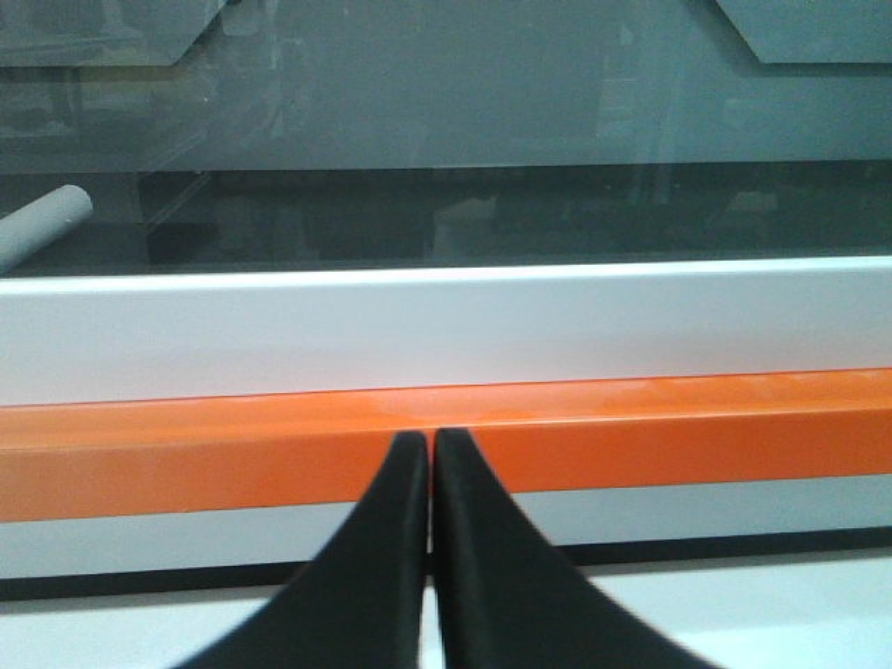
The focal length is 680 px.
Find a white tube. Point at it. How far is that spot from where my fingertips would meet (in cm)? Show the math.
Where the fingertips would meet: pixel (433, 473), depth ≈ 12.0 cm
White tube: pixel (53, 215), depth ≈ 61.3 cm
Forward = object depth − fingertip depth = 61.3 − 12.0 = 49.3 cm
Right of the fingertips ≈ -33.7 cm
Down from the fingertips ≈ -10.8 cm
Straight-line distance = √(forward² + right² + down²) = √(49.3² + (-33.7)² + (-10.8)²) = 60.7 cm
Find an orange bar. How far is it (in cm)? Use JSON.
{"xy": [75, 460], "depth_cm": 18.4}
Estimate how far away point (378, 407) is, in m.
0.196
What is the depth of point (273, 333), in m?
0.195
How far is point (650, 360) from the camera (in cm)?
21.0
